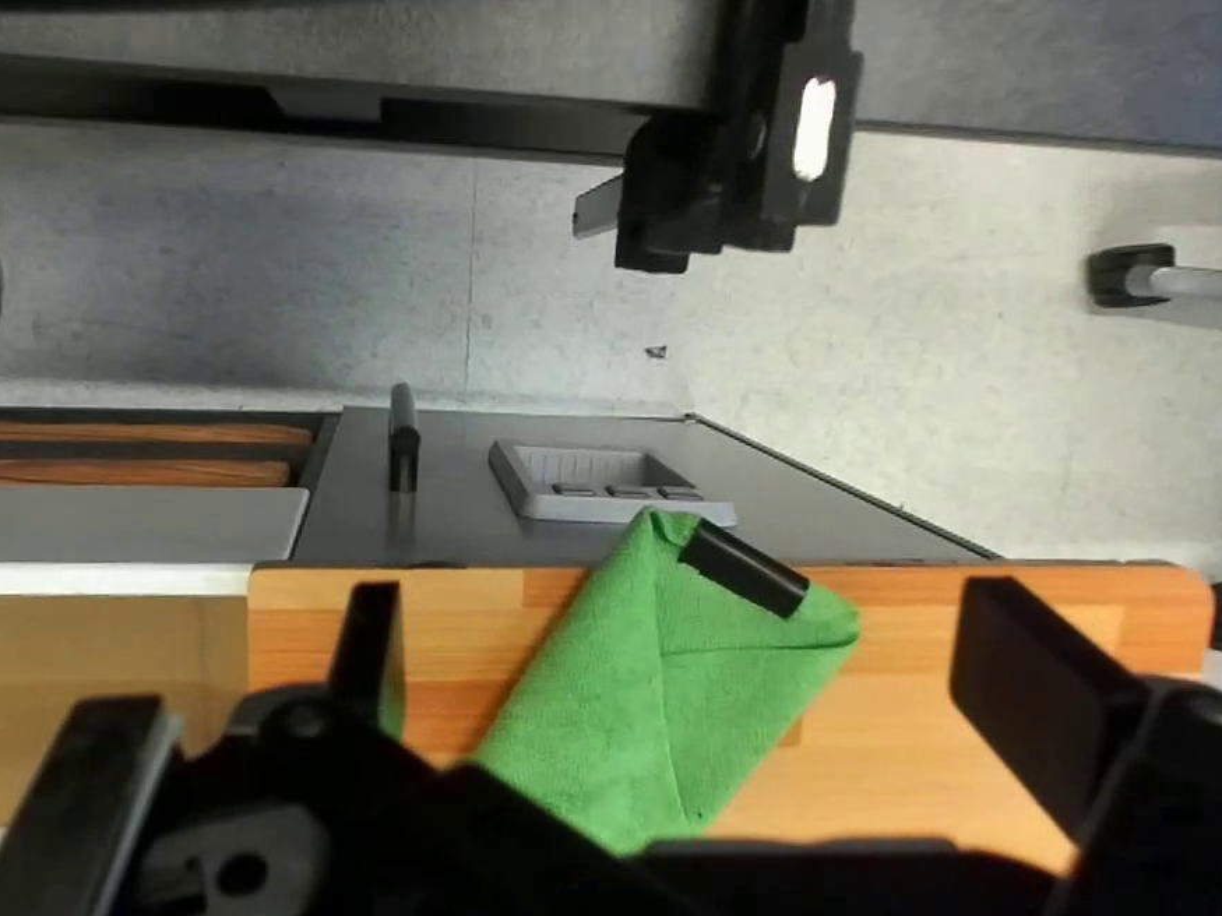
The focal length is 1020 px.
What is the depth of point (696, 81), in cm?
23.3
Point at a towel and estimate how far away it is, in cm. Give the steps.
Position in the image: (650, 686)
Opposite edges: (564, 615), (766, 753)
Apparent size = sqrt((766 - 564)**2 + (753 - 615)**2) = 245 px
True size ~ 9.2 cm
Distance = focal length * true size / apparent size = 1020 * 9.2 / 245 = 38.3 cm
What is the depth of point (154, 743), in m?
0.108
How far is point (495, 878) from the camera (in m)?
0.083
